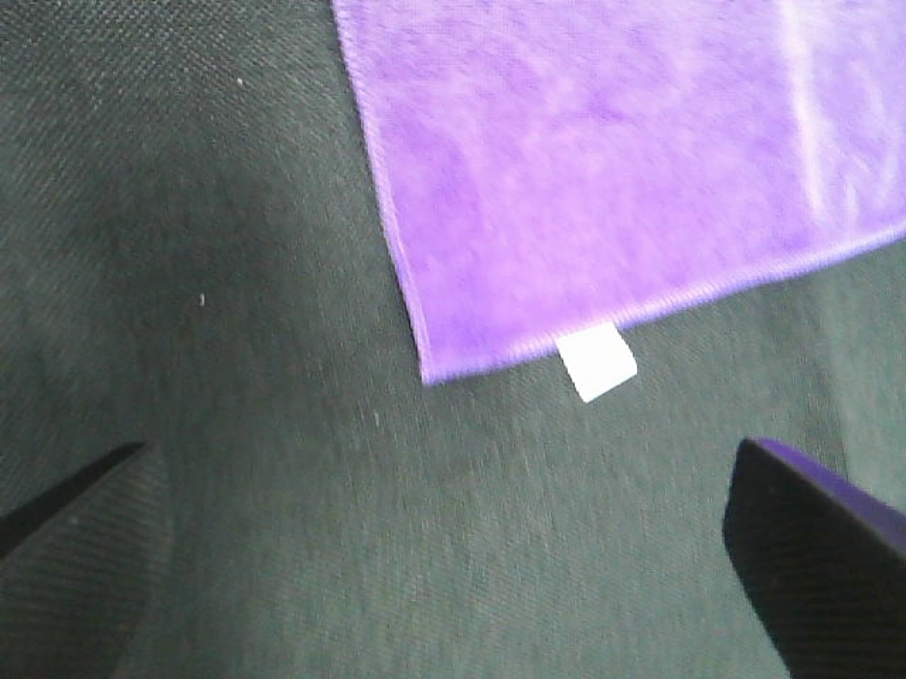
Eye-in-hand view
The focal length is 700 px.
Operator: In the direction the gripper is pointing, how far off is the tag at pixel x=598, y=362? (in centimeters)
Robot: 13.6 centimeters.
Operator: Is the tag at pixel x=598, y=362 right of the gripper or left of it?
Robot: Right.
